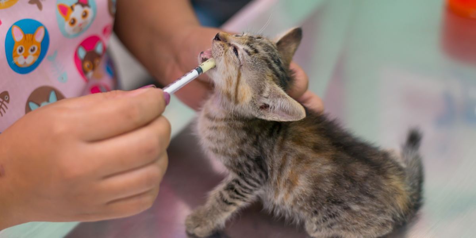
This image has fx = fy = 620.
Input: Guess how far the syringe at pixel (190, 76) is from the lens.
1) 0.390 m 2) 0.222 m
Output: 1
